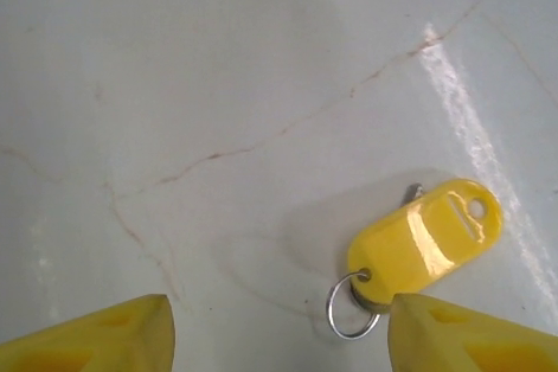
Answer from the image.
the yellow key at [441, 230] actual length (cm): 4.9
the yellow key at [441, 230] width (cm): 2.1
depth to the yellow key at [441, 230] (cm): 13.1
